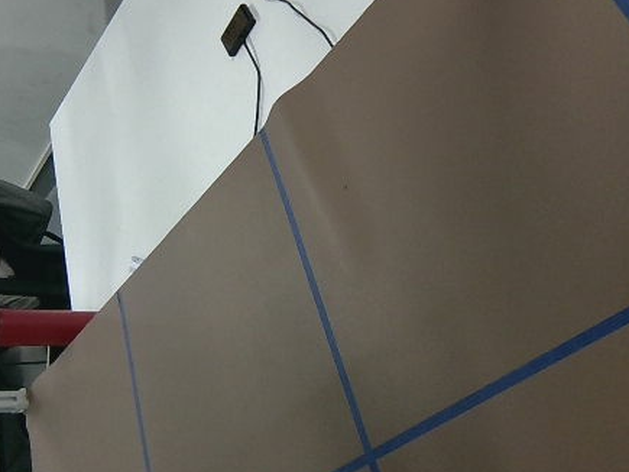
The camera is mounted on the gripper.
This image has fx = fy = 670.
**Question:** Which of pixel column 483, row 416 and pixel column 216, row 333 is at the front, depth-wise?
**Answer:** pixel column 483, row 416

**Question:** Tell me the distance from the viewpoint to pixel column 0, row 329.
**Answer:** 117.9 centimetres

**Question:** Tell me the distance between the camera and pixel column 188, row 349.
**Answer:** 88.3 centimetres

**Question:** Camera-to-pixel column 246, row 378 range?
**Answer:** 78.3 centimetres

